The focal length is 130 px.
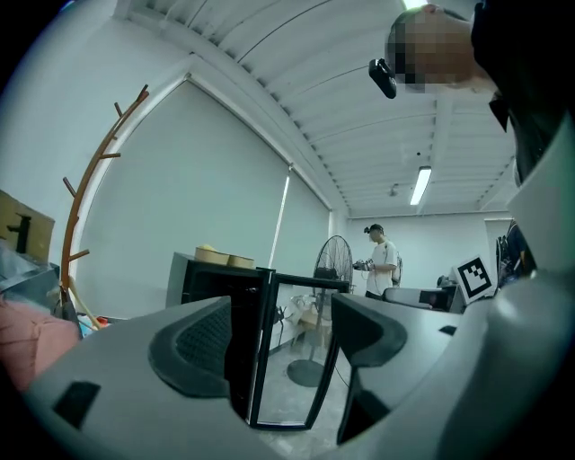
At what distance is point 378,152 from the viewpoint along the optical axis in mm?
1682

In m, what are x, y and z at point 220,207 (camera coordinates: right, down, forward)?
(-0.565, -0.200, 1.125)

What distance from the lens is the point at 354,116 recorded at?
4.184 ft

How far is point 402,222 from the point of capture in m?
2.847

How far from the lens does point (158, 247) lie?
732 millimetres

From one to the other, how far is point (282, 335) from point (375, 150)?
2.494 m

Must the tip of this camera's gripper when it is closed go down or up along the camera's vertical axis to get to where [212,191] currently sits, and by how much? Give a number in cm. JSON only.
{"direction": "up", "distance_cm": 38.7}

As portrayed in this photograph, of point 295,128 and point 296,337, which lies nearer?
point 296,337

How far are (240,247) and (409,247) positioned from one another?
3.733 m

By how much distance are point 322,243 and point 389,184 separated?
189.7 cm

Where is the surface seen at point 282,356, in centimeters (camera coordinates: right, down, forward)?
(-0.9, 62.1, 52.5)

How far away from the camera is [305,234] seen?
2.276 m

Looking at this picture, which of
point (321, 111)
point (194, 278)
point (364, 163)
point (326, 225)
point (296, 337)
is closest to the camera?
point (194, 278)

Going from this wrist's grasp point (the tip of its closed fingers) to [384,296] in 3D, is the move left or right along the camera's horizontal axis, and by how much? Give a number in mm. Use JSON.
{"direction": "right", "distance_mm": 160}

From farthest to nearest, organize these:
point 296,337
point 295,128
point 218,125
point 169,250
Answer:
point 295,128, point 218,125, point 169,250, point 296,337

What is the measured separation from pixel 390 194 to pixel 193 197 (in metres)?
2.875

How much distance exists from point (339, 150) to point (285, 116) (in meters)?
0.983

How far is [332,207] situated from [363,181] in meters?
0.919

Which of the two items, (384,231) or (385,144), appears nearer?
(385,144)

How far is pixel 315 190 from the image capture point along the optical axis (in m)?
2.460

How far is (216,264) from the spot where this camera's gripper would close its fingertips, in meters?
0.408

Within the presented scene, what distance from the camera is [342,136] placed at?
5.277ft

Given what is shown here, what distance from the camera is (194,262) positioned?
0.370 meters

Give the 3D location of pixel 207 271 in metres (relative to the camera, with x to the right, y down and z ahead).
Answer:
(-0.253, 0.135, 0.398)

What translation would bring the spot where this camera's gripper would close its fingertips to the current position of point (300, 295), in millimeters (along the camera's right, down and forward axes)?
(67, 249, 485)

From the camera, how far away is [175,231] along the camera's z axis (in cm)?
83.1
